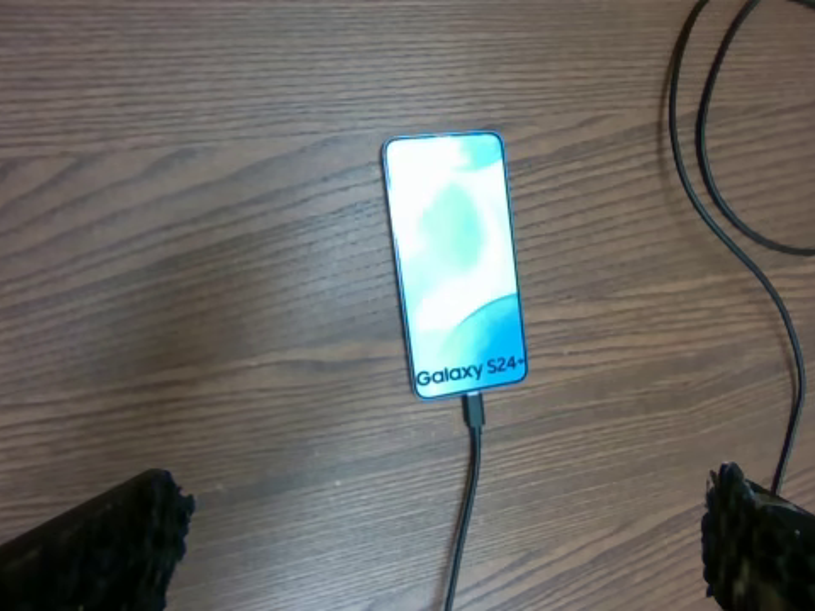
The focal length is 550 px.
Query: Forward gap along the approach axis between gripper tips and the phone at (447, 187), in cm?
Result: about 25.9 centimeters
